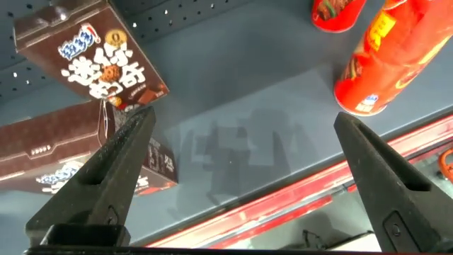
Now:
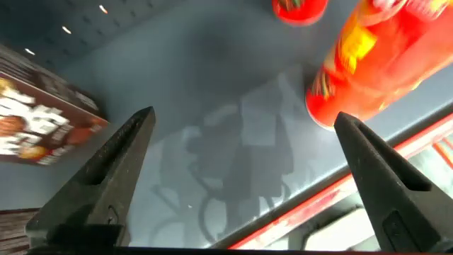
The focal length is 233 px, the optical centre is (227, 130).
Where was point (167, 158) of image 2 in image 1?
[214, 123]
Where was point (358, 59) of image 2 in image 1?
[382, 37]
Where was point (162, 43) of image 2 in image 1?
[218, 37]
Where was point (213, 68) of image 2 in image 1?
[259, 59]
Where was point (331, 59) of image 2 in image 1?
[360, 45]
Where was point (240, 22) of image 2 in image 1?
[284, 27]
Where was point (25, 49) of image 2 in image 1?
hidden
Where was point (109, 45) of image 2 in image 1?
[175, 36]
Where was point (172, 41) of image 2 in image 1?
[227, 37]
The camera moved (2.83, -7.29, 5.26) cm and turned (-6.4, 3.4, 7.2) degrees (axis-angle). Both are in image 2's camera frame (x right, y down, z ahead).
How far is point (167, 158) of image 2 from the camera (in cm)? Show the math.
In image 1: (214, 123)
Lens distortion: small
With the camera's turn undone = (214, 123) rotated by (6.4, -3.4, -7.2) degrees = (197, 99)
Shift in y = 99 - 158 = -59 px
Pixels from centre = 99 - 130 = -31 px
Depth = (focal length * move down - pixels from centre * move ahead) / shift = (233 * (-7.29) - (-31) * 5.26) / (-59) = (-1698.57 - (-163.06)) / (-59) = -1535.51 / (-59) = 26.0 cm
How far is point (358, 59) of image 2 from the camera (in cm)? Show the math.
In image 1: (382, 37)
Lens distortion: small
With the camera's turn undone = (382, 37) rotated by (6.4, -3.4, -7.2) degrees = (356, -9)
Shift in y = -9 - 59 = -68 px
Pixels from centre = -9 - 130 = -139 px
Depth = (focal length * move down - pixels from centre * move ahead) / shift = (233 * (-7.29) - (-139) * 5.26) / (-68) = (-1698.57 - (-731.14)) / (-68) = -967.43 / (-68) = 14.2 cm
